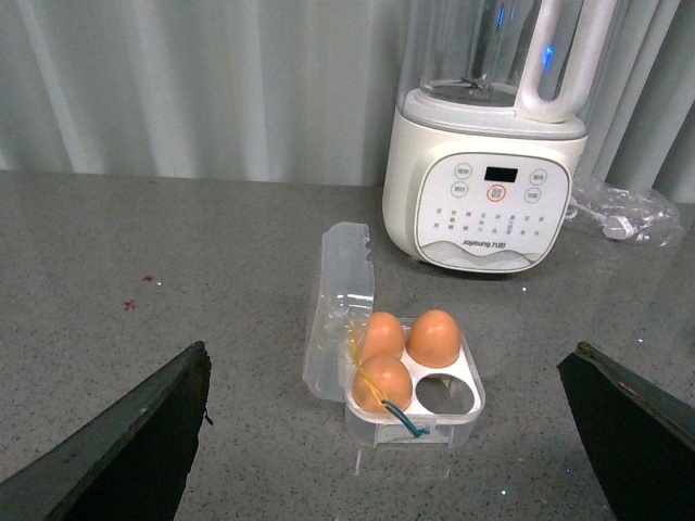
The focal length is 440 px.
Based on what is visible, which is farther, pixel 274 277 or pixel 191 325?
pixel 274 277

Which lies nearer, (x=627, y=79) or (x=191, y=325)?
(x=191, y=325)

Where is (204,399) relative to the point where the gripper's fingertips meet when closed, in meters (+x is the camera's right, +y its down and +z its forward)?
(-0.041, 0.008, -0.005)

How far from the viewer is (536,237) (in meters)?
0.43

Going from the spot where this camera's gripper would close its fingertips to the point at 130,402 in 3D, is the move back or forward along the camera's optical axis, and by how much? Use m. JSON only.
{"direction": "back", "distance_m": 0.025}

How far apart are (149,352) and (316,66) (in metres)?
0.45

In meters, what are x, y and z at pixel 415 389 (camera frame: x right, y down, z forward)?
(0.048, 0.087, 0.307)

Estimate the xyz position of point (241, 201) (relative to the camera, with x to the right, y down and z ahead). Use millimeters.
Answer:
(-158, -98, 649)

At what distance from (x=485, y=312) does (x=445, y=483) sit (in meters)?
0.21

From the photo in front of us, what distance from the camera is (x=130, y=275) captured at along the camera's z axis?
46.5 cm

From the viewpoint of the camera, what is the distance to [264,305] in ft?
1.42

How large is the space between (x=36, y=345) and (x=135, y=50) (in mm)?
437

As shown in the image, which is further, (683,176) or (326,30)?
(683,176)

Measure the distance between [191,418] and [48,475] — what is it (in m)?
0.03

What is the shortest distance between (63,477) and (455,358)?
0.29 m

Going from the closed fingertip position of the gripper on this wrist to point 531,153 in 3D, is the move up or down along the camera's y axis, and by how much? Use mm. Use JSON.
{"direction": "up", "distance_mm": 126}

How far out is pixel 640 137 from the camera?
0.64 m

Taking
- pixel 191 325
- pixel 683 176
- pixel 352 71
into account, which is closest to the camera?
pixel 191 325

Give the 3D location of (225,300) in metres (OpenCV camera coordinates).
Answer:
(-0.122, 0.033, 0.435)

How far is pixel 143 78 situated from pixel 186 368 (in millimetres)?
659

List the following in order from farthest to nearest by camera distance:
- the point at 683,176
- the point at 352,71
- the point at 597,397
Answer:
1. the point at 683,176
2. the point at 352,71
3. the point at 597,397

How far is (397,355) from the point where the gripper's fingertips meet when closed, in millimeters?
230

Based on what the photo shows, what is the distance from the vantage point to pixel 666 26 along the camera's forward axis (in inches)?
22.28

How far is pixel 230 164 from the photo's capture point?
0.68m

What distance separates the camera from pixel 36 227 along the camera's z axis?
1.784 feet

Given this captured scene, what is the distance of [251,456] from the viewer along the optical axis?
0.29 meters

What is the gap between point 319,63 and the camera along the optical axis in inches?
24.05
